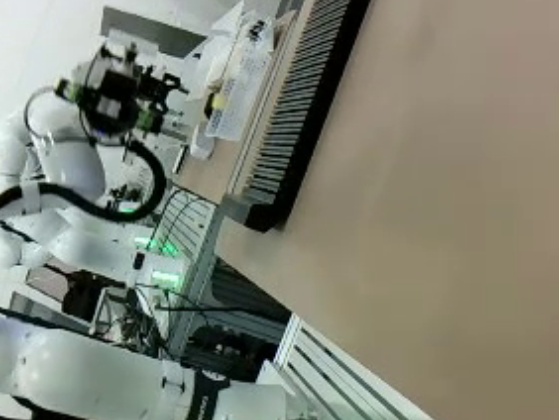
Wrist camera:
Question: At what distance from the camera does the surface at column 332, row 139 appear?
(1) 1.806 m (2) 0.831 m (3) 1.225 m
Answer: 2

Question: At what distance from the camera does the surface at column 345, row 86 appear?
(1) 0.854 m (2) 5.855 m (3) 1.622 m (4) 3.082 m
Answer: 1

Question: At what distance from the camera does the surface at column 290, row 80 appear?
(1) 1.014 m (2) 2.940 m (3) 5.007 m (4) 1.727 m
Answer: 1

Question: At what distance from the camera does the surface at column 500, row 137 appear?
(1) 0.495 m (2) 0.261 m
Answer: 1

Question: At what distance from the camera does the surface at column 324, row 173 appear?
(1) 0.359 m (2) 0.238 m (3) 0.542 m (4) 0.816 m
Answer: 4

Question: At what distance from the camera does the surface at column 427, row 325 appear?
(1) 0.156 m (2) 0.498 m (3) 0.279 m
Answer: 2

